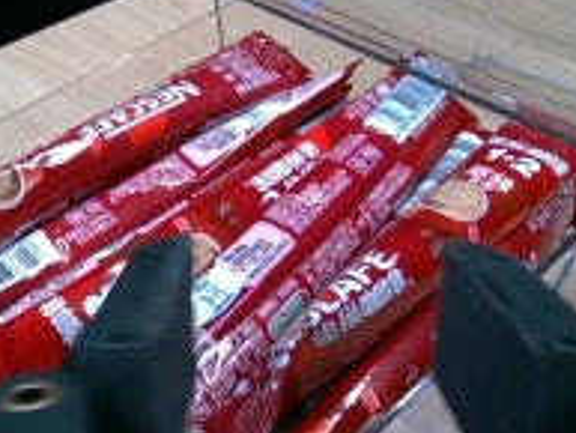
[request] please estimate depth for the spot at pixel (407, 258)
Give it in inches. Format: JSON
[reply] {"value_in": 5.1}
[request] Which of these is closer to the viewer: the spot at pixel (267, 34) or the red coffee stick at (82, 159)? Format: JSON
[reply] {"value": "red coffee stick at (82, 159)"}
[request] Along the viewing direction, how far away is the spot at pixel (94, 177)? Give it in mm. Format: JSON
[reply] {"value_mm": 171}
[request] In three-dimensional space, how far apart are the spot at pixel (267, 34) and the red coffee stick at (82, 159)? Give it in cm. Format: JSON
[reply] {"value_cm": 8.2}
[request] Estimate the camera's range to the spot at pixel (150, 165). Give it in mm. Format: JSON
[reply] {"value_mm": 181}
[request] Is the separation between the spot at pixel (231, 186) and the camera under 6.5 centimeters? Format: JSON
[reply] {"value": false}
